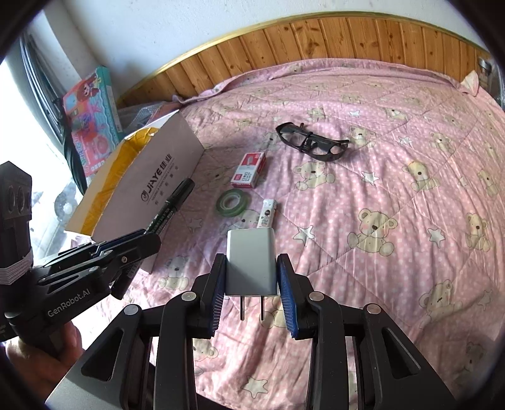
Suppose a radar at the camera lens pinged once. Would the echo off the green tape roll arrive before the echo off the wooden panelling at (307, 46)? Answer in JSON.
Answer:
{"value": "yes"}
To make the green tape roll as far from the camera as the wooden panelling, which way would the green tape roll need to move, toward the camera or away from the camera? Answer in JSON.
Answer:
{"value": "away from the camera"}
